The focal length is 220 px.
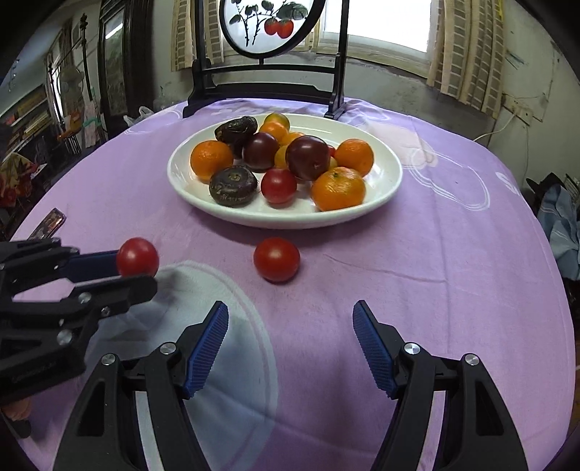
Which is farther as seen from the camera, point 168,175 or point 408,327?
point 168,175

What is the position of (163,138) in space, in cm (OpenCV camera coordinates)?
(-23.2, -19.6, 32.2)

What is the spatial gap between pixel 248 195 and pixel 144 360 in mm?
150

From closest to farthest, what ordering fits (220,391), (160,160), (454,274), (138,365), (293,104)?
1. (138,365)
2. (220,391)
3. (454,274)
4. (160,160)
5. (293,104)

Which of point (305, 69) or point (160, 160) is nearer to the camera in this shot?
point (160, 160)

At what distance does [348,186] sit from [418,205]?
4.32 inches

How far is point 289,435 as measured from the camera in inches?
3.51

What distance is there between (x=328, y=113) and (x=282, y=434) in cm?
43.3

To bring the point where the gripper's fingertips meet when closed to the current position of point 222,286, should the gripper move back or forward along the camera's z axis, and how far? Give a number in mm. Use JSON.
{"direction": "forward", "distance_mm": 20}

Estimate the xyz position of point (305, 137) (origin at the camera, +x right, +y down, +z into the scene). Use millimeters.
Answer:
(12, -92, 171)

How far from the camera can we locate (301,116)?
306 millimetres

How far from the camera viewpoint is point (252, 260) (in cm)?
16.5

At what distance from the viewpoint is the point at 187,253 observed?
0.547ft

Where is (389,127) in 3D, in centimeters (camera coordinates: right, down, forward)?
(18.5, -22.4, 34.7)

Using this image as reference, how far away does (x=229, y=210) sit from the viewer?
0.473ft

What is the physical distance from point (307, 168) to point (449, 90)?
779 mm

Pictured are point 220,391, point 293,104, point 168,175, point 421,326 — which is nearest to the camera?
point 220,391

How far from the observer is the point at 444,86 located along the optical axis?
48.1cm

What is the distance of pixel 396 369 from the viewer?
0.066 metres

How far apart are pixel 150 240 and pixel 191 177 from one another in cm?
8.2

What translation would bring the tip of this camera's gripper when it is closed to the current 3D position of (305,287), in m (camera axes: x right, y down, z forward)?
(0.009, -0.008, 0.022)

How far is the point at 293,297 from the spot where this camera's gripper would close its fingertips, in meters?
0.018

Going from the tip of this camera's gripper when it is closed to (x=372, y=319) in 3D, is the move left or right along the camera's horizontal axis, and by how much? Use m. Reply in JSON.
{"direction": "right", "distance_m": 0.037}

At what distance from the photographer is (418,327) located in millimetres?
131

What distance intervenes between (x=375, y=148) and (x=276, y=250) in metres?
0.205

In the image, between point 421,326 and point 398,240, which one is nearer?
point 421,326

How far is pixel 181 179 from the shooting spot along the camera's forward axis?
194 millimetres
